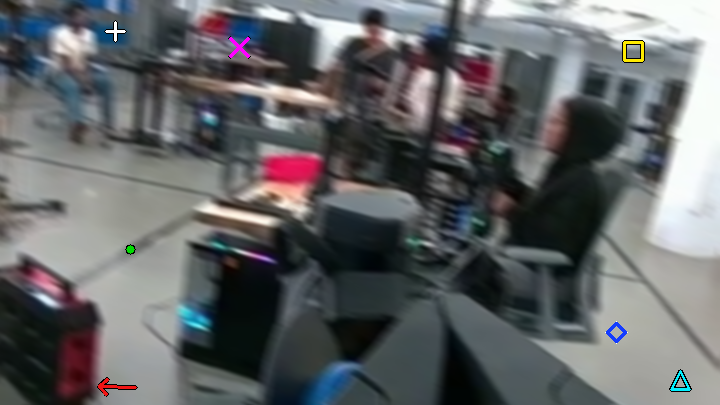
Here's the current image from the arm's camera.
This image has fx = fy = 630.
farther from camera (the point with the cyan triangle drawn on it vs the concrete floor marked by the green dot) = concrete floor marked by the green dot
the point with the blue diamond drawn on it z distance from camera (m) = 3.77
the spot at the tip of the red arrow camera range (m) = 2.47
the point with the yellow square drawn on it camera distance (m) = 5.48
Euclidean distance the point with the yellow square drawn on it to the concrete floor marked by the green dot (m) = 4.46
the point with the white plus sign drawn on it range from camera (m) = 6.02
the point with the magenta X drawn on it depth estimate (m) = 5.98
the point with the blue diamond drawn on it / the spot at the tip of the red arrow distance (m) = 2.90
